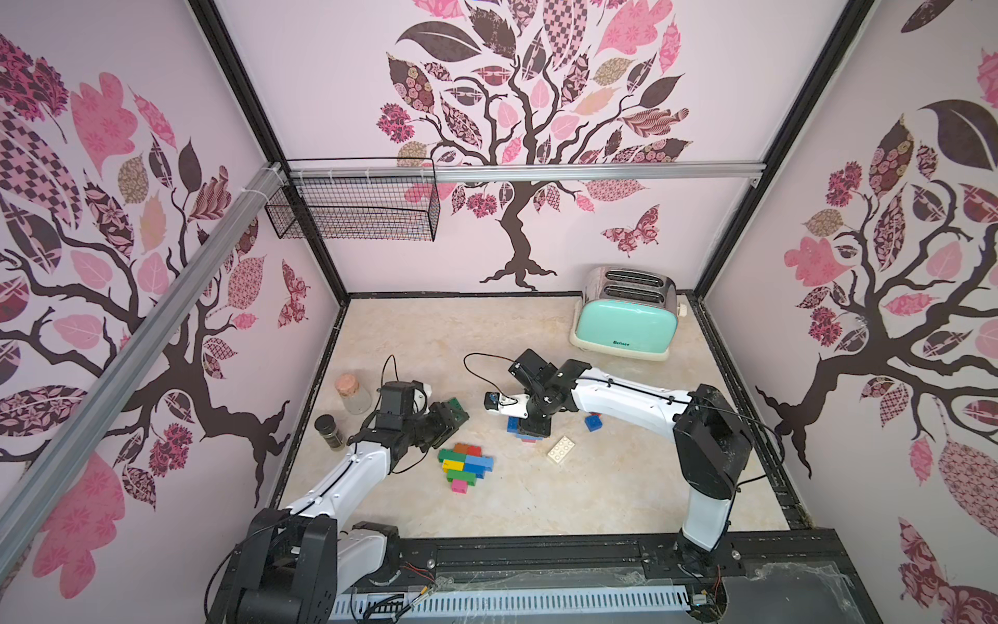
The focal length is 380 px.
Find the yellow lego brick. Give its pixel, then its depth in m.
(447, 465), 0.852 m
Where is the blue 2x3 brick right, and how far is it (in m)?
(479, 471), 0.850 m
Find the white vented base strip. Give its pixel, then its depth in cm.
(425, 604), 70.8 cm
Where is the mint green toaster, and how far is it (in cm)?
(631, 312), 95.7 cm
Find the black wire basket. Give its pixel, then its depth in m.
(351, 200), 0.968 m
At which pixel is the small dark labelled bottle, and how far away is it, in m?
(325, 424), 0.838 m
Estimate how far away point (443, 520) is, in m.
0.806
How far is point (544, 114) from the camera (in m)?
0.858
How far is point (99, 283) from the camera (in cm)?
52.4
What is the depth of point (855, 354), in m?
0.733
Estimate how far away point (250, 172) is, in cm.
84.4
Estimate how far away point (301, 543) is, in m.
0.411
